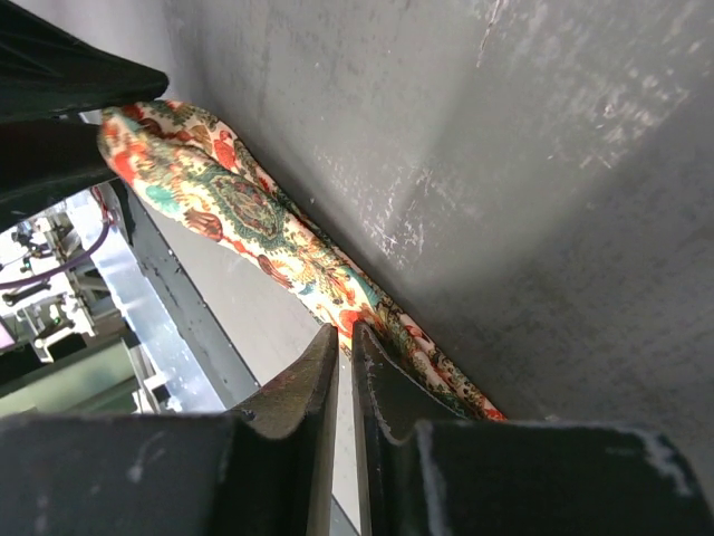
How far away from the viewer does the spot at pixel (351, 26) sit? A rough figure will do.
about 0.10 m

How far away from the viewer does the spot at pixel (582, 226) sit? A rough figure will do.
about 0.08 m

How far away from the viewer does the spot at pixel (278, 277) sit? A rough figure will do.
about 0.16 m

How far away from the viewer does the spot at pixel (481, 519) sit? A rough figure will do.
about 0.03 m

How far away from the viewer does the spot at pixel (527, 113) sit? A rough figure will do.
about 0.08 m

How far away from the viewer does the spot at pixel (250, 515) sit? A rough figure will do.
about 0.04 m

